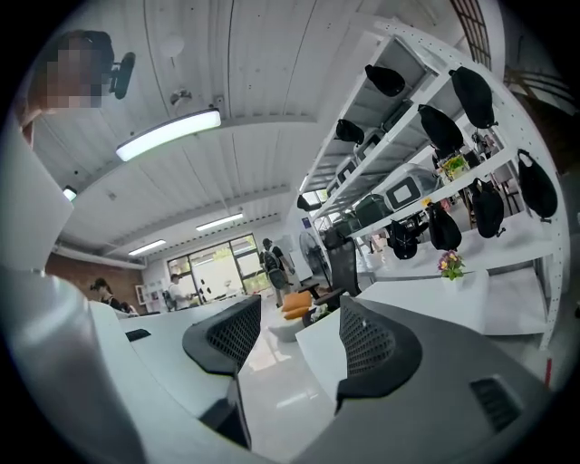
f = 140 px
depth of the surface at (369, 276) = 3.7 feet.
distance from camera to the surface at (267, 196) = 10.8 feet.
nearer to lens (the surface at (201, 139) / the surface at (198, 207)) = The surface at (201, 139).
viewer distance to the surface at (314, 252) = 8.1 feet.
